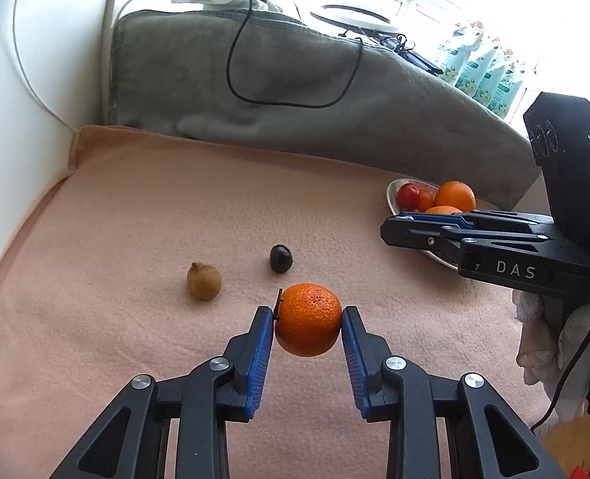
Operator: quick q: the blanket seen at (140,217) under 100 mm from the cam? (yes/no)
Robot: No
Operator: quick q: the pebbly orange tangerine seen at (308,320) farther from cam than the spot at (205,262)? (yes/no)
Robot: No
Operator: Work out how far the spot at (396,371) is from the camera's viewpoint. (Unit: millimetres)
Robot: 70 mm
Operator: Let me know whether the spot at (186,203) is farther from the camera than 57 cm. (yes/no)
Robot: No
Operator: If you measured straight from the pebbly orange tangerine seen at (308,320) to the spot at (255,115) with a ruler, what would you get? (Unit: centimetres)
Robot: 29.4 cm
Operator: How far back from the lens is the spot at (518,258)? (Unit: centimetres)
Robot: 8.5 cm
